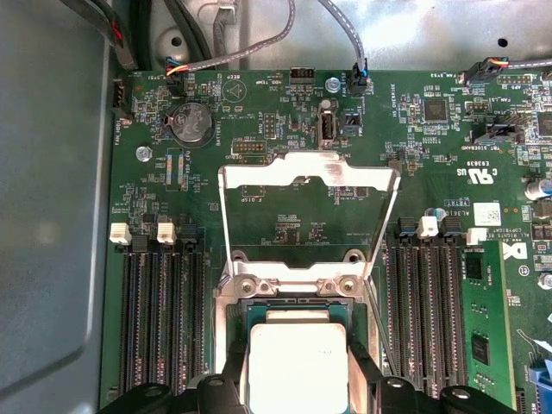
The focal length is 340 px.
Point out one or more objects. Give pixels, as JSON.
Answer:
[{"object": "cpu cover", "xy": [258, 172]}]

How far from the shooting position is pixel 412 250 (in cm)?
15.9

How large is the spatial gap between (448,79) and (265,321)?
0.499ft

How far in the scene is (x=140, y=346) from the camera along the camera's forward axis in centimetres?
15.5

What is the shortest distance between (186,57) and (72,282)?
0.130 m

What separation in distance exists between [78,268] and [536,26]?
27.2cm

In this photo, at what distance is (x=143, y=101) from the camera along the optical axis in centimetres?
17.2

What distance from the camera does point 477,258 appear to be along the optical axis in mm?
145

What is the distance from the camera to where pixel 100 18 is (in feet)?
0.445

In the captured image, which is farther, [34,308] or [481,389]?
[481,389]

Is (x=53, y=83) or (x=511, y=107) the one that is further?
(x=511, y=107)

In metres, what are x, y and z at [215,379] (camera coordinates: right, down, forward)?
(-0.019, 0.053, 0.107)

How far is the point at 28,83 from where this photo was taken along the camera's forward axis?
0.377 ft

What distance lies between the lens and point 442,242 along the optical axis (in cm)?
15.5

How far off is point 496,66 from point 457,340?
12.8 cm

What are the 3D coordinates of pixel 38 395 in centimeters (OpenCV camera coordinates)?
(-8.3, 6.5, 11.8)

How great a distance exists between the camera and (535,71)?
0.176 metres

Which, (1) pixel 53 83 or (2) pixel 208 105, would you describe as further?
(2) pixel 208 105
